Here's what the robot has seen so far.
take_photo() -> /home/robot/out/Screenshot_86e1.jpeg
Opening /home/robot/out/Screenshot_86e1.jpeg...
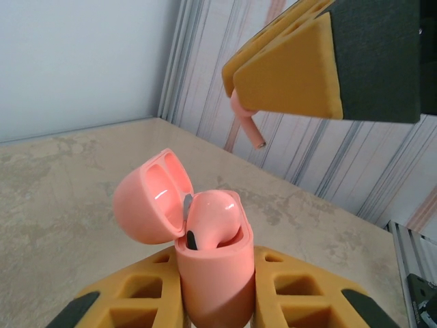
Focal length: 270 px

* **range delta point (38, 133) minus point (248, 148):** -17.1 cm.
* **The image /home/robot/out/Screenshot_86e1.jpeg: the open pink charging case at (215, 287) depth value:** 6.4 cm.
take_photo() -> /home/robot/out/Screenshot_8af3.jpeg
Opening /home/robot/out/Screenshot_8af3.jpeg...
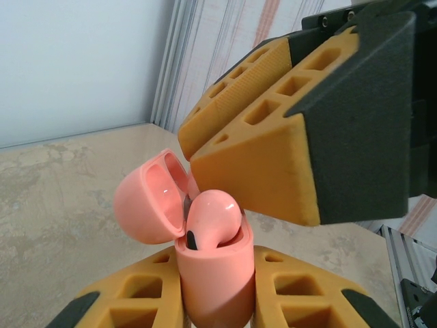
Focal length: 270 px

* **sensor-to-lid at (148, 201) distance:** 6.4 cm.
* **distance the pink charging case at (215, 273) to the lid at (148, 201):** 2.4 cm.
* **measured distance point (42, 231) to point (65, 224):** 2.9 cm.
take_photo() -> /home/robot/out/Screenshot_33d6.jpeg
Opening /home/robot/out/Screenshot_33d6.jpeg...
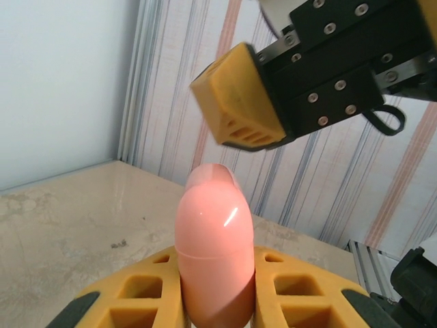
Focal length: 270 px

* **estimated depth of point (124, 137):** 87.7 cm.
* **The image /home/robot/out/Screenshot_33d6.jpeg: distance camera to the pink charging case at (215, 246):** 6.3 cm.
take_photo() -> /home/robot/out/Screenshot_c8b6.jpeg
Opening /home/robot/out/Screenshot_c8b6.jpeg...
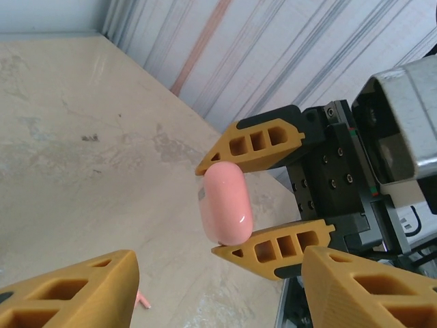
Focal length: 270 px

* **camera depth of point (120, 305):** 7.7 cm.
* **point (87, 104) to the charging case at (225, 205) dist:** 48.2 cm.
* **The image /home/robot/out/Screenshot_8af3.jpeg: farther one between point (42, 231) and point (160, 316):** Point (42, 231).
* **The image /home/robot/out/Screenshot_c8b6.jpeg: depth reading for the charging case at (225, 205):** 13.3 cm.
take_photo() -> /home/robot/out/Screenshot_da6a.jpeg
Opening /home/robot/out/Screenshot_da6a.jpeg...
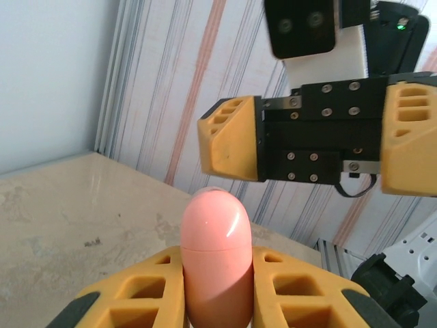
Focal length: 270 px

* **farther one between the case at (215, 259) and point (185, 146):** Point (185, 146).
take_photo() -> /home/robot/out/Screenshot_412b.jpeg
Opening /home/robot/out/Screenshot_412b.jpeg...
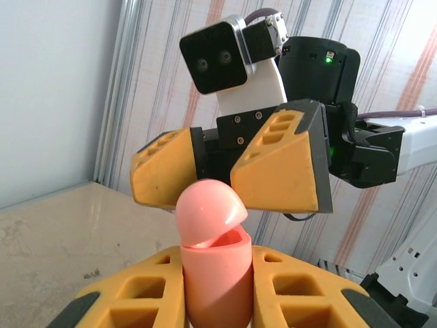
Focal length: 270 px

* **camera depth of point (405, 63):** 61.8 cm.
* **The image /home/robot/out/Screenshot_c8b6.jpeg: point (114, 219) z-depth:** 38.8 cm.
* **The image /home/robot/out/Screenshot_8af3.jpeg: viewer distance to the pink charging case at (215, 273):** 6.3 cm.
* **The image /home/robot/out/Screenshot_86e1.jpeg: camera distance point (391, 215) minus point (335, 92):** 57.2 cm.
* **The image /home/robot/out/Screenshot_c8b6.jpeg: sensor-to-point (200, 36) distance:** 70.8 cm.
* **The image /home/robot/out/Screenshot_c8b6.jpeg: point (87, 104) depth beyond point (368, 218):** 37.6 cm.
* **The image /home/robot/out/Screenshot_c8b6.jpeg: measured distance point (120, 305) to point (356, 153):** 14.0 cm.
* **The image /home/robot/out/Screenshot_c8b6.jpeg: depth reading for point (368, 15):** 56.5 cm.
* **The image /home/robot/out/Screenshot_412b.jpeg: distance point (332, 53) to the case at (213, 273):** 22.0 cm.
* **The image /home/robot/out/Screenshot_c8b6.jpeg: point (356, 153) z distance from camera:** 15.2 cm.
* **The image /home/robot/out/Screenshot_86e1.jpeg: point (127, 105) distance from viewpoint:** 83.9 cm.
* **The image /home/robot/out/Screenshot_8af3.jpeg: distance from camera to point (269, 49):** 11.5 cm.
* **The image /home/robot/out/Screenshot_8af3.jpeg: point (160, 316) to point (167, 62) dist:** 84.9 cm.
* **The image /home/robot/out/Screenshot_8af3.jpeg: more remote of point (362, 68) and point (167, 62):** Point (167, 62).
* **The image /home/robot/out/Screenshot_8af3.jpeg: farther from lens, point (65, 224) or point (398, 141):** Point (65, 224).
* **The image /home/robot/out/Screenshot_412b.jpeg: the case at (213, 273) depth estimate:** 6.9 cm.
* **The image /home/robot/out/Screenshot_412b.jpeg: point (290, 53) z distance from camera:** 23.1 cm.
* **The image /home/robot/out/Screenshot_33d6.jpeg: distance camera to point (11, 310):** 31.7 cm.
